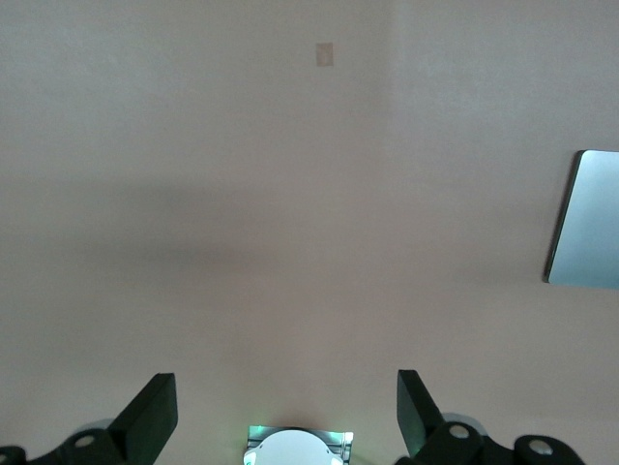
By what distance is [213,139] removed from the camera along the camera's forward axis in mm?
549

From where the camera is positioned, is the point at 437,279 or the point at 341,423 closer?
the point at 437,279

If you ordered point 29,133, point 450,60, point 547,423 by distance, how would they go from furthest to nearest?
1. point 547,423
2. point 29,133
3. point 450,60

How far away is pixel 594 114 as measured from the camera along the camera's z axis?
1.728 ft

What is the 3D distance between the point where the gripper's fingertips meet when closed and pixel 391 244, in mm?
447

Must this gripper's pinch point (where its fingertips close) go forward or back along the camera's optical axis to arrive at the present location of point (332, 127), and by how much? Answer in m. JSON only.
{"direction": "forward", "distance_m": 0.376}

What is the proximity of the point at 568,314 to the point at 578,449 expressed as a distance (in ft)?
0.941

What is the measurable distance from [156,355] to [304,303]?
28.1 centimetres

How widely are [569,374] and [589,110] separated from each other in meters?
0.438

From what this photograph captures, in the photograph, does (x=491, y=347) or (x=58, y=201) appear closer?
(x=58, y=201)

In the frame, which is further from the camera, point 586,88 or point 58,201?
point 58,201

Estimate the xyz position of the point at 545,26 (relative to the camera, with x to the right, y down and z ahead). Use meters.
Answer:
(0.312, -0.280, 0.497)

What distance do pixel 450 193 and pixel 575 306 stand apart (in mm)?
293

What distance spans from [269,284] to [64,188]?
350 millimetres

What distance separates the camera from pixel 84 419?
27.57 inches

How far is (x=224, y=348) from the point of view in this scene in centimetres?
64.8

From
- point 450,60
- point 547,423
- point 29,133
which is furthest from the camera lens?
point 547,423

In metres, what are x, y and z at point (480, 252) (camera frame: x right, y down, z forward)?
(0.264, 0.025, 0.588)

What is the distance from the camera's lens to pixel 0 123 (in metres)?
0.549

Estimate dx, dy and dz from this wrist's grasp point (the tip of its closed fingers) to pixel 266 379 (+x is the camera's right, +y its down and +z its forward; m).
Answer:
(-0.071, 0.191, 0.500)

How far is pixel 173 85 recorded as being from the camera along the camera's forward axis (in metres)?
0.529

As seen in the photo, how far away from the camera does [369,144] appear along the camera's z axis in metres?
0.546

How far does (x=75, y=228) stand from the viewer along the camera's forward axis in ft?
1.944

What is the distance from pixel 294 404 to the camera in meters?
0.678

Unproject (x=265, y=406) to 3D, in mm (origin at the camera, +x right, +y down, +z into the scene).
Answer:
(-86, 309, 681)

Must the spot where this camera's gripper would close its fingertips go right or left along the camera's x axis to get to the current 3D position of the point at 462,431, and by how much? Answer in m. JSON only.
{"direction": "right", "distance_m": 0.052}

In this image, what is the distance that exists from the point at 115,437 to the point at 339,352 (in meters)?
0.562
